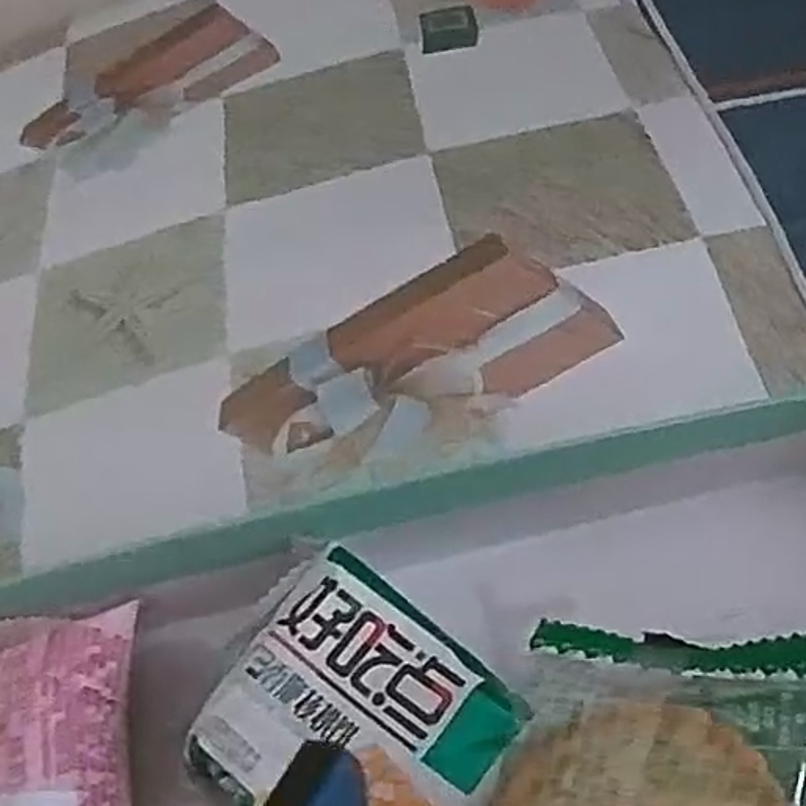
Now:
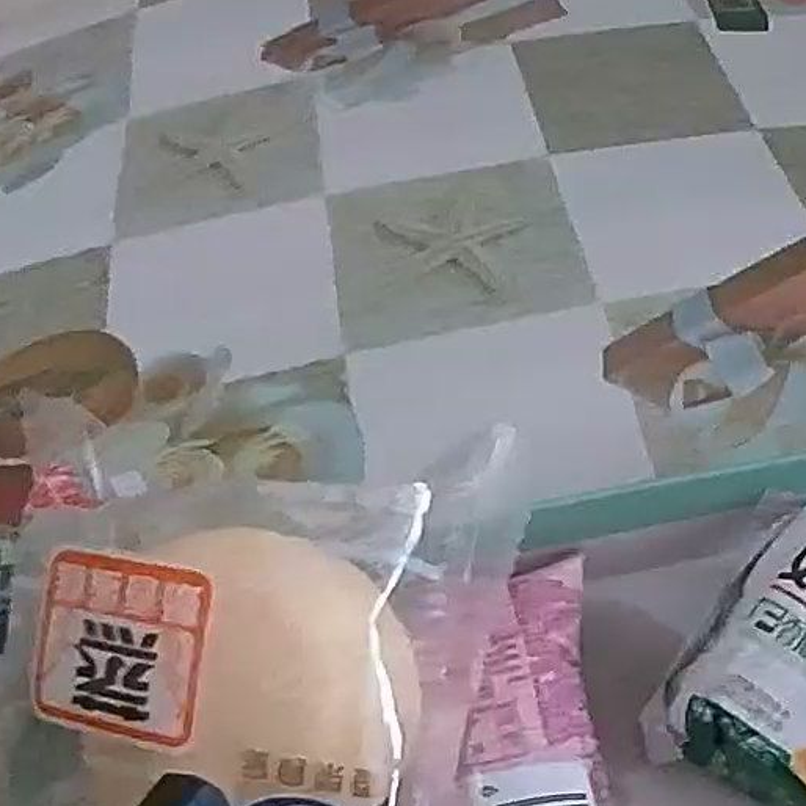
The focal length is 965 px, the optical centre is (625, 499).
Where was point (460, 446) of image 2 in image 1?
[100, 499]
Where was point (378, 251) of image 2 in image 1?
[68, 321]
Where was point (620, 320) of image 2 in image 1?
[241, 371]
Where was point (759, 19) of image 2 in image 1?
[469, 34]
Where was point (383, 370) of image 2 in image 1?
[49, 435]
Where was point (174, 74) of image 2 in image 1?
out of view
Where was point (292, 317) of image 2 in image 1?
out of view
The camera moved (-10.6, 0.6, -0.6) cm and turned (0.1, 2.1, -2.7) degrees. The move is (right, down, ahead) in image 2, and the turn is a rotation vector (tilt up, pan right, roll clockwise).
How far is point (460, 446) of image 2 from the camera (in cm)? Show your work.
Match in image 1: (100, 499)
Lens distortion: too large to triangulate
Estimated depth ≈ 22.2 cm
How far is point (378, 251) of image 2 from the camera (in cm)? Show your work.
Match in image 1: (68, 321)
Lens distortion: too large to triangulate
Estimated depth ≈ 24.9 cm
